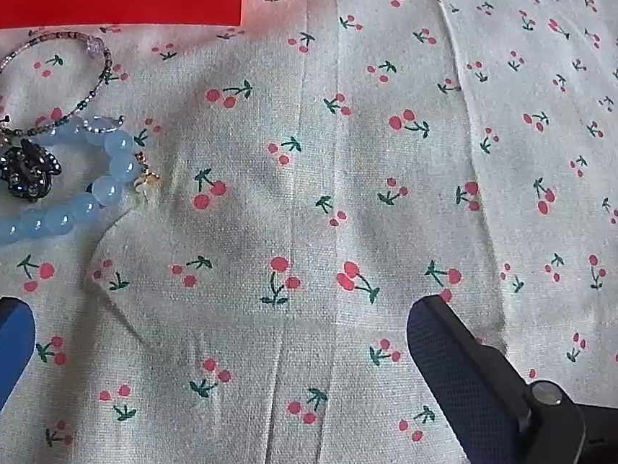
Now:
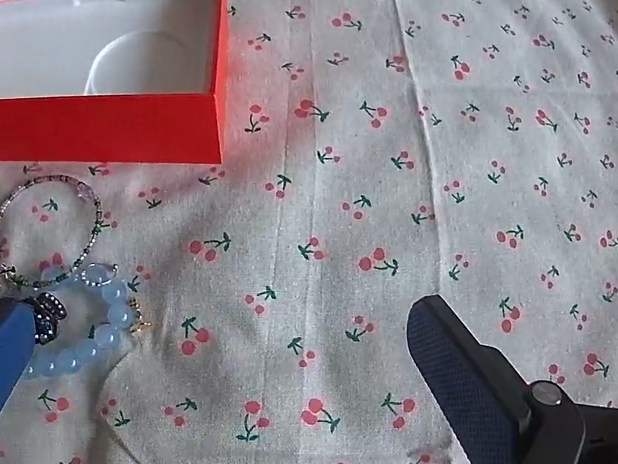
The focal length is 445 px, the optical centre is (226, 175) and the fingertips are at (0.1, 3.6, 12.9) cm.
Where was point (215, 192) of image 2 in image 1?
[234, 45]
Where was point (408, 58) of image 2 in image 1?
out of view
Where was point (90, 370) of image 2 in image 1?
[83, 232]
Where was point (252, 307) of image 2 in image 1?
[276, 157]
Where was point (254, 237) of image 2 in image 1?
[277, 86]
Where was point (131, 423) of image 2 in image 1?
[130, 287]
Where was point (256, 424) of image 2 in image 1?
[284, 284]
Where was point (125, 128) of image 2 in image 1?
out of view
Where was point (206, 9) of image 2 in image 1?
out of view
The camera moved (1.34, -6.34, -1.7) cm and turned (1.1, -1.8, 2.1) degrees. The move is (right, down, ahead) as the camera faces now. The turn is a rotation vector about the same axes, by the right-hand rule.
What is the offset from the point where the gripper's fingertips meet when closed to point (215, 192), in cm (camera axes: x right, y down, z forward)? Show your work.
In image 1: (234, 45)
Lens distortion: small
With the camera's turn undone = (234, 45) rotated by (-1.1, 1.8, -2.1) degrees = (243, 54)
Shift in y = 54 − 192 = -138 px
Pixels from centre = 54 − 175 = -121 px
Depth = (focal length × move down − pixels from centre × move ahead) / shift = (445 × (-6.34) − (-121) × (-1.7)) / (-138) = (-2821.3 − 205.7) / (-138) = -3027 / (-138) = 21.9 cm
Right of the camera = (x − centre x) × depth / focal length = (215 − 226) × 21.9 / 445 = -0.5 cm
Down from the camera = (y − centre y) × depth / focal length = (192 − 175) × 21.9 / 445 = 0.8 cm
From the fingertips = (right, down, depth) − fingertips = (-0.5, 0.8, 21.9) − (0.1, 3.6, 12.9) = (-0.6, -2.8, 9.0) cm
Between the fingers? no
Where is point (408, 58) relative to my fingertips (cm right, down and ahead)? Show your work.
In image 1: out of view, so can't triangulate
Estimated depth ≈ 24.9 cm
Right of the camera ≈ 11.1 cm
Down from the camera ≈ -7.1 cm
From the fingertips = (right, down, depth) − fingertips = (11.1, -7.1, 24.9) − (0.1, 3.6, 12.9) = (11.0, -10.7, 12.0) cm
Between the fingers? no
